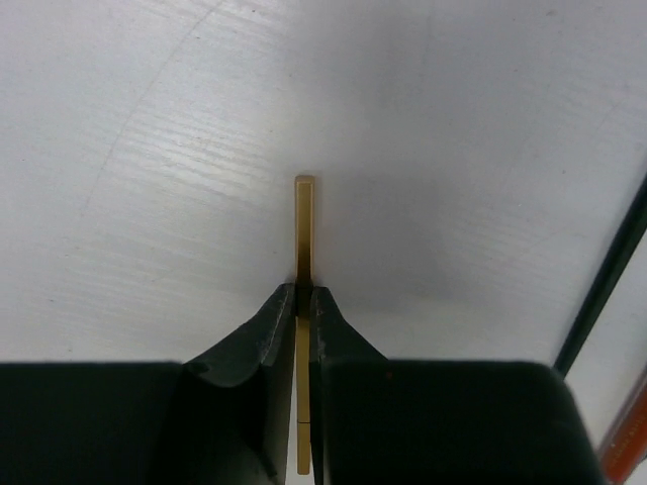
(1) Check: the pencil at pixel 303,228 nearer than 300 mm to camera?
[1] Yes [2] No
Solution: 1
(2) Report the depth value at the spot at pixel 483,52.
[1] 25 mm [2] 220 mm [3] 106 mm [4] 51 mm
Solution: 3
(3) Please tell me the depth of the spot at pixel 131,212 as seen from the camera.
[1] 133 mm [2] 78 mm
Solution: 1
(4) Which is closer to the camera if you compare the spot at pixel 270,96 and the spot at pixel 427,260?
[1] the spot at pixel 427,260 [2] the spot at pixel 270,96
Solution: 2
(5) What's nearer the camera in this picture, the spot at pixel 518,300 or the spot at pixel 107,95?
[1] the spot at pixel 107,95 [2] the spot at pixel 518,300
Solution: 1
